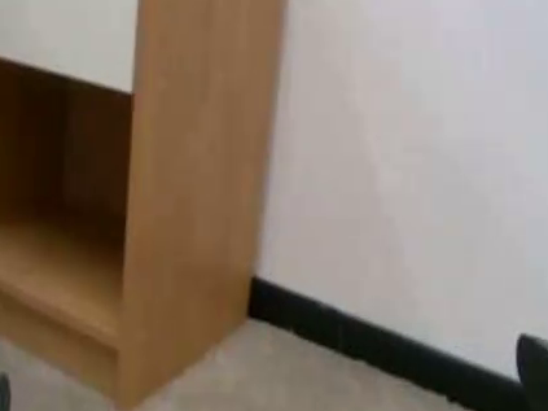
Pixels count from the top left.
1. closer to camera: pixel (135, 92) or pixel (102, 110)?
pixel (135, 92)
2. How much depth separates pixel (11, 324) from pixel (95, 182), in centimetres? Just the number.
27.1
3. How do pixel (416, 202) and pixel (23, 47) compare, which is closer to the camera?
pixel (23, 47)
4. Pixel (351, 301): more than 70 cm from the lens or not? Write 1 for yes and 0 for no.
1
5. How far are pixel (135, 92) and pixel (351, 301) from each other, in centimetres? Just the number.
41.6
